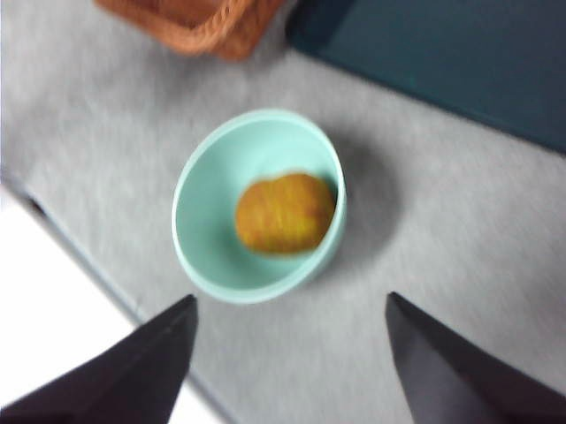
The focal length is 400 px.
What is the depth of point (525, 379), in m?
0.075
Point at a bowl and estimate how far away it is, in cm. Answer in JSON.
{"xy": [199, 230], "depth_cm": 28.1}
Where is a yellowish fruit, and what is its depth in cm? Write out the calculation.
Pixel: (285, 213)
Edge pixels: (285, 174), (285, 254)
Size in pixels = 254 - 174 = 80 px
Actual size ≈ 5.2 cm
Depth = focal length · actual size / size in pixels = 400 · 5.2 / 80 = 26.0 cm
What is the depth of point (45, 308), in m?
0.367
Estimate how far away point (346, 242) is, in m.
0.276
